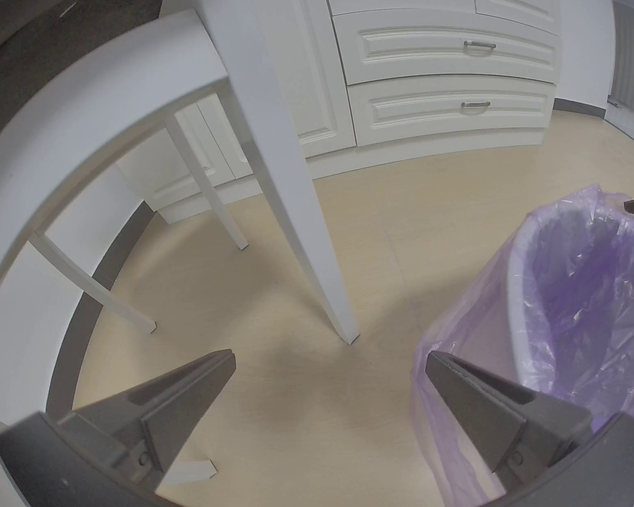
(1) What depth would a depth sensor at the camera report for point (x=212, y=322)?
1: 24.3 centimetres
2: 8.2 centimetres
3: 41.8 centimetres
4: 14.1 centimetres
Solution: 3
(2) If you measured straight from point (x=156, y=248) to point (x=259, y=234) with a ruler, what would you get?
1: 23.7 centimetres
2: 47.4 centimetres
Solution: 2
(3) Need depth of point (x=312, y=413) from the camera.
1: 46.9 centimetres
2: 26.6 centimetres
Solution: 2
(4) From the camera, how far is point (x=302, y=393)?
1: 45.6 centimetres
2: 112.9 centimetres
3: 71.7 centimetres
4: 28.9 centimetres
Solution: 4
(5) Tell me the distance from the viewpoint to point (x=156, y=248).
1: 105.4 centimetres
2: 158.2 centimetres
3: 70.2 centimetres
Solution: 3
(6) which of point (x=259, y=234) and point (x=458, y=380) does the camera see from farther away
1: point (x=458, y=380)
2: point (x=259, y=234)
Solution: 2
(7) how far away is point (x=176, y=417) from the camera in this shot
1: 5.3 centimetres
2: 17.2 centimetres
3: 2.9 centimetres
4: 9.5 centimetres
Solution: 1
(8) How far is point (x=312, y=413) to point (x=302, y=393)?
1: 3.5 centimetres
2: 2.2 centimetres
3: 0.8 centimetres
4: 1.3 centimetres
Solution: 1
